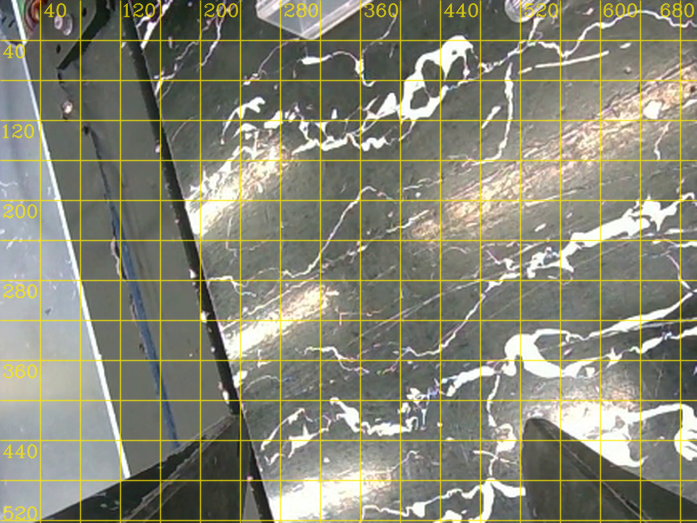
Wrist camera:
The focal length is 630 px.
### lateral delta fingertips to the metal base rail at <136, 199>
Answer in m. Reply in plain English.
0.163 m to the left, roughly.

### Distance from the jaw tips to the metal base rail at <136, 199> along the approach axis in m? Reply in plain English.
0.258 m in the pointing direction.

